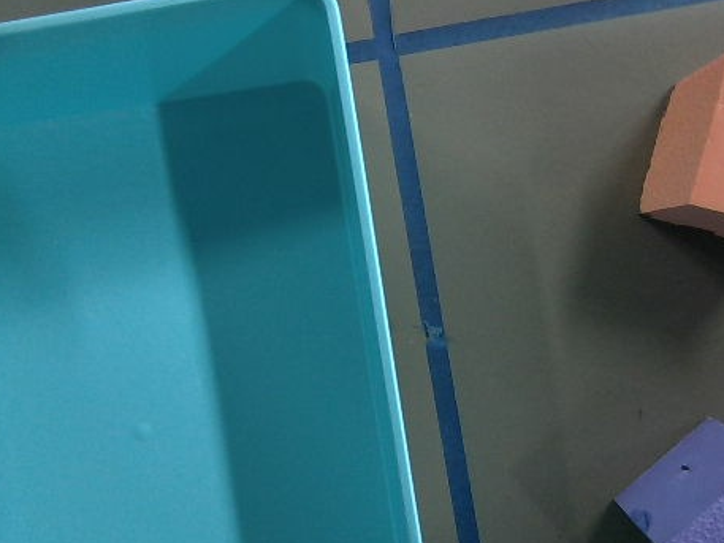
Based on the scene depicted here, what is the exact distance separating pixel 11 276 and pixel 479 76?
23.7 centimetres

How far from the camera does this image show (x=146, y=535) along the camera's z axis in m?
0.349

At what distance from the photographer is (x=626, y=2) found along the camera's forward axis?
0.338 meters

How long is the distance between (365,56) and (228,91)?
2.55 inches

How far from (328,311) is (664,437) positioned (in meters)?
0.168

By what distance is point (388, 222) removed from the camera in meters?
0.344

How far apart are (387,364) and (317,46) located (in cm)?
13.1

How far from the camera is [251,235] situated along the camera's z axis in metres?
0.344

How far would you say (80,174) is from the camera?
13.55 inches

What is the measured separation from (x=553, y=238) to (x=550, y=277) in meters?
0.018

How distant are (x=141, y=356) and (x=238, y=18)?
0.167 m

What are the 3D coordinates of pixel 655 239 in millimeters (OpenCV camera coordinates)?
(136, -15, 342)

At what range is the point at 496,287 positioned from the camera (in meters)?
0.344

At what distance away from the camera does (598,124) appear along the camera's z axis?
34.1 cm

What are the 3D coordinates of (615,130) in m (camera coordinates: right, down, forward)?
(0.117, -0.065, 0.340)

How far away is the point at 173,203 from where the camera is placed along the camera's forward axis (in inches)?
13.55

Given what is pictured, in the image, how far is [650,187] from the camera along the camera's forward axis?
0.333 metres

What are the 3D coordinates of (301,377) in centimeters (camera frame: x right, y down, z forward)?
(-2.8, 5.0, 34.6)
